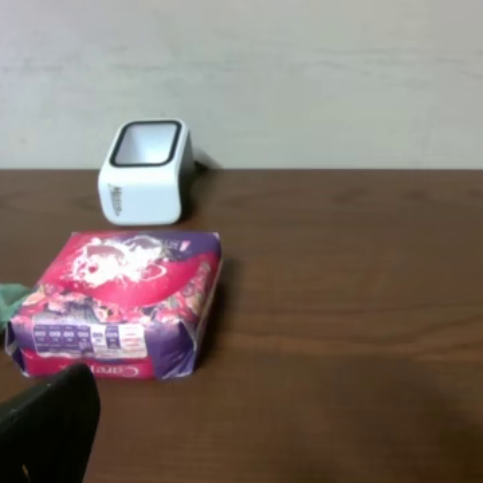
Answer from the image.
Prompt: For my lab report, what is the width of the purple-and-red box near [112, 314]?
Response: 12.2 cm

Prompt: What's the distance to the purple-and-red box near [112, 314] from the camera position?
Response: 28.0 cm

